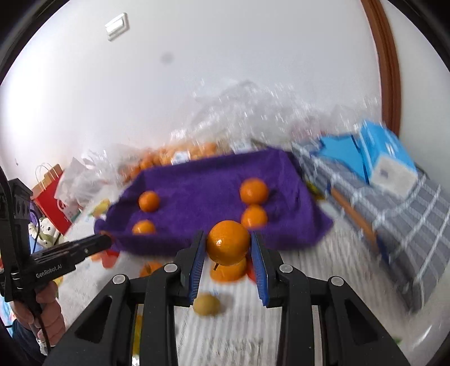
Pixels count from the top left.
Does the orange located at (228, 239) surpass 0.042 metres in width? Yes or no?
No.
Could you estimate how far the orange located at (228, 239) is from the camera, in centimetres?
10.6 centimetres.
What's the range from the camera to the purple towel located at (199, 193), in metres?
0.316 metres.
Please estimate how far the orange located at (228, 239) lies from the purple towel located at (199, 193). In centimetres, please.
21.8 centimetres.
